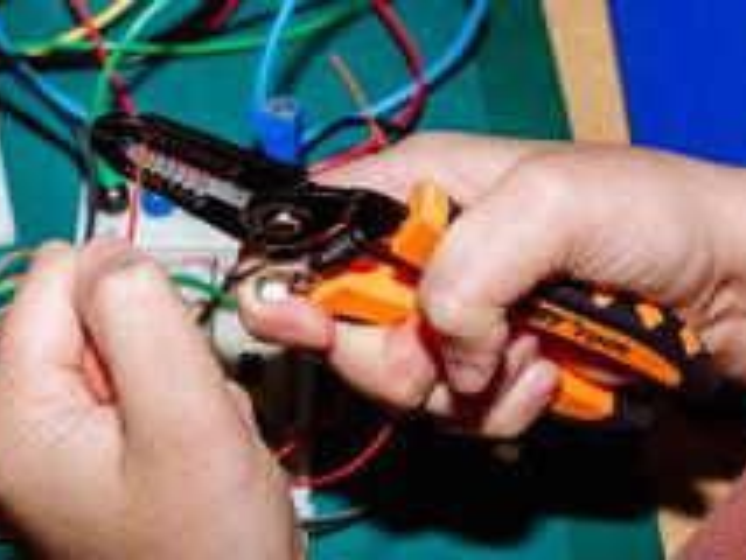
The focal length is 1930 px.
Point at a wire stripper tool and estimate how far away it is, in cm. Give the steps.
Position in the image: (394, 253)
Edge pixels: (92, 127), (709, 393)
Apparent span = sqrt((709 - 92)^2 + (393 - 127)^2) = 672 px
Actual span ≈ 19.7 cm
Distance = focal length * actual span / apparent span = 1930 * 19.7 / 672 = 56.6 cm
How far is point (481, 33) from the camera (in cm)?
76.7
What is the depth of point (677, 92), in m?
0.74
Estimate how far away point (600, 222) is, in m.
0.58
